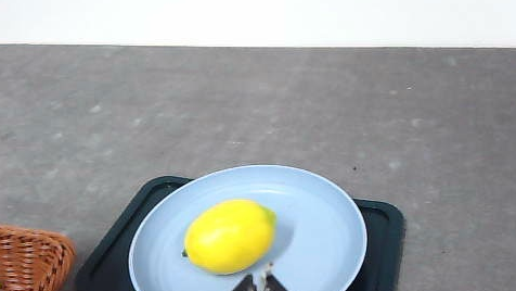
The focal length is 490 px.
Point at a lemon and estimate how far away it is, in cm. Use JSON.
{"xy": [227, 235], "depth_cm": 38.0}
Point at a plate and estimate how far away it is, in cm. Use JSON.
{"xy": [321, 232], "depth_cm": 43.1}
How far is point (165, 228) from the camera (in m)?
0.449
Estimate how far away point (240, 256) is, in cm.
38.4
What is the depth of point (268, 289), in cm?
11.7
